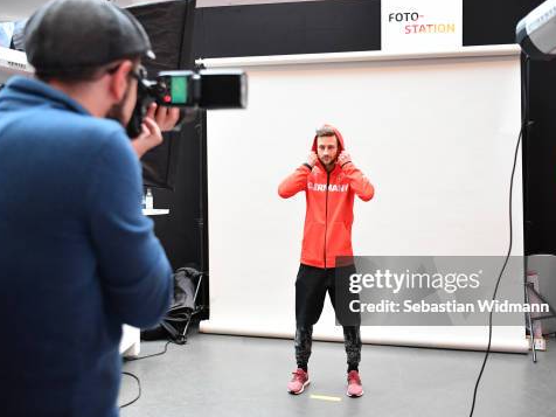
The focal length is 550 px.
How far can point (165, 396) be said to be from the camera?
3238 mm

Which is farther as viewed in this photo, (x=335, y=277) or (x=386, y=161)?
(x=386, y=161)

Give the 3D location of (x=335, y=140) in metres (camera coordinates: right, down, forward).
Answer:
(0.34, -0.40, 3.31)

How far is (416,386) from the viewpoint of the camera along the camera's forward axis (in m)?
3.42

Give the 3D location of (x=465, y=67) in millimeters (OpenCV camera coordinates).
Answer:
(1397, -1053, 4151)

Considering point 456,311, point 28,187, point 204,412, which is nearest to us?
point 28,187

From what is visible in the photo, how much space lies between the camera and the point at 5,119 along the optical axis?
787 mm

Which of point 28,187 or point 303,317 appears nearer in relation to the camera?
point 28,187

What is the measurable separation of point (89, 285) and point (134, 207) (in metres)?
0.13

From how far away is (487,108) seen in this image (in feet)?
13.6

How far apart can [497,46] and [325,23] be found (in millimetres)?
1382

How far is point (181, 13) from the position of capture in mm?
1342

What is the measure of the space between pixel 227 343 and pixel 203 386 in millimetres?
928

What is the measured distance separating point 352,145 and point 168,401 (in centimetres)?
234

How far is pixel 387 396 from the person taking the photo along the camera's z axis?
324 cm

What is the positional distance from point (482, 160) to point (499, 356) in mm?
1432

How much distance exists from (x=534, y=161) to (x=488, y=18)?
1.19m

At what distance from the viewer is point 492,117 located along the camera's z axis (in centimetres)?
413

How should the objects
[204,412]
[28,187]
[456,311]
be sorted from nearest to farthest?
[28,187]
[204,412]
[456,311]

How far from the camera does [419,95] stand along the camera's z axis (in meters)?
4.24

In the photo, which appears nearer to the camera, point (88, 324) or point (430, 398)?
point (88, 324)

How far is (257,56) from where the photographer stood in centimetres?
466

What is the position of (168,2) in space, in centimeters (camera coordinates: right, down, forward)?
(-26, -50, 134)
